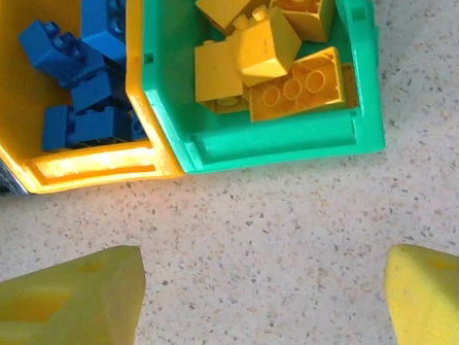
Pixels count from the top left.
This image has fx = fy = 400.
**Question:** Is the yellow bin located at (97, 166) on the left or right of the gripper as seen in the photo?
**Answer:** left

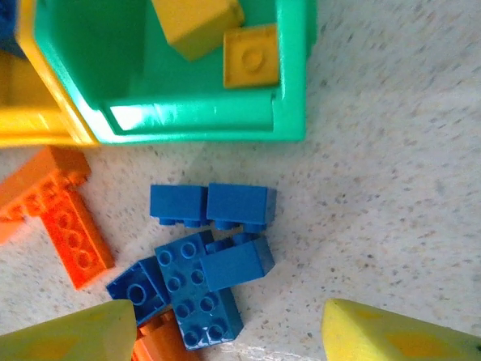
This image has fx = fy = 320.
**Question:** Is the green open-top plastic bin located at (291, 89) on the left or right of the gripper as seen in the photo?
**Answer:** right

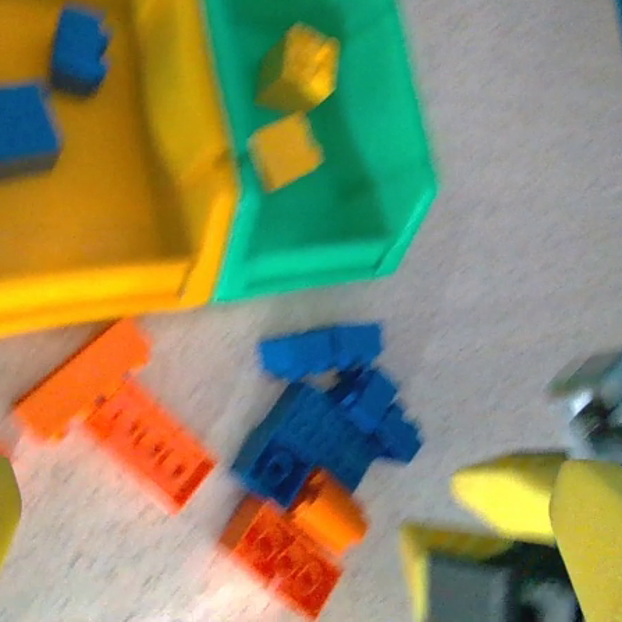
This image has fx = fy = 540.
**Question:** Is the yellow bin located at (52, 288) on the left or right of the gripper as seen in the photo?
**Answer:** left

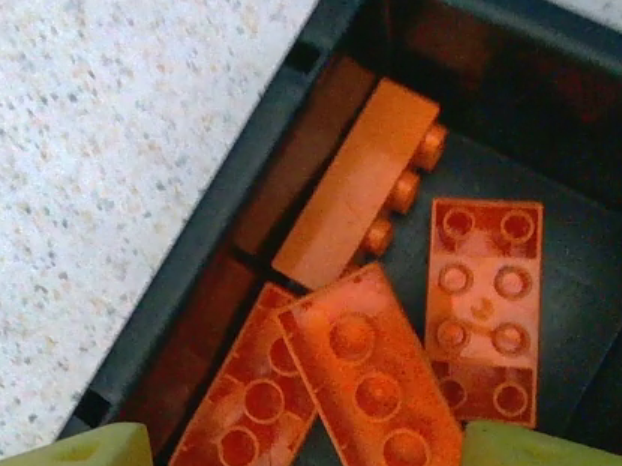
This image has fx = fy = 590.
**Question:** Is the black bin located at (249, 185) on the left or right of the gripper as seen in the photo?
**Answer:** left

